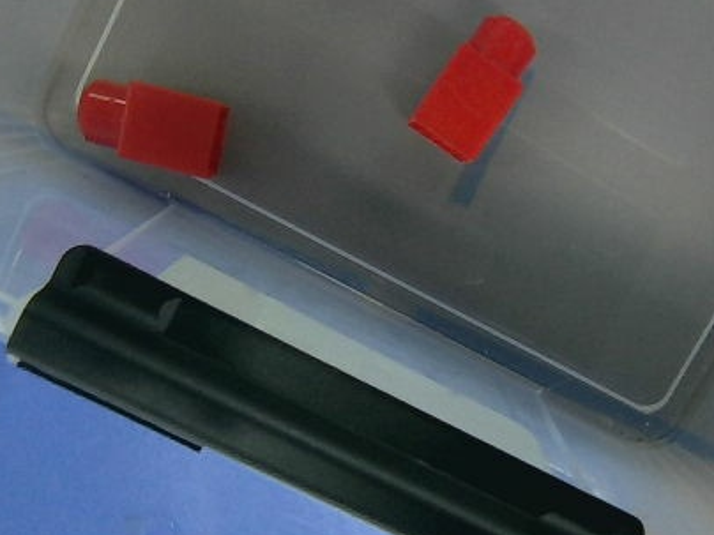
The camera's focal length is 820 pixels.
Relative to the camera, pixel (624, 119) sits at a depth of 15 inches.
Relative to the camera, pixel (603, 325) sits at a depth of 15 inches.
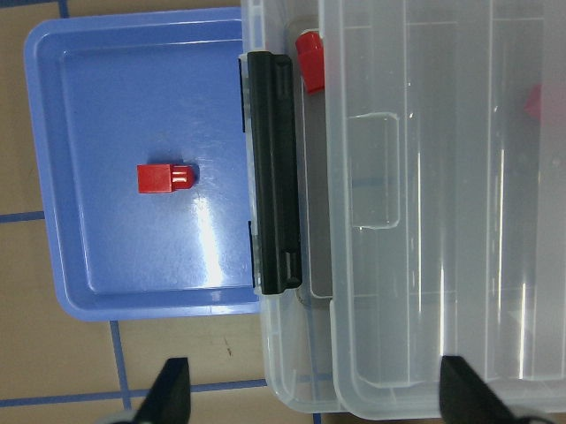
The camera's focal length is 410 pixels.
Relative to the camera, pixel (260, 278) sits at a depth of 13 inches.
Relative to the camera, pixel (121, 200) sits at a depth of 19 inches.
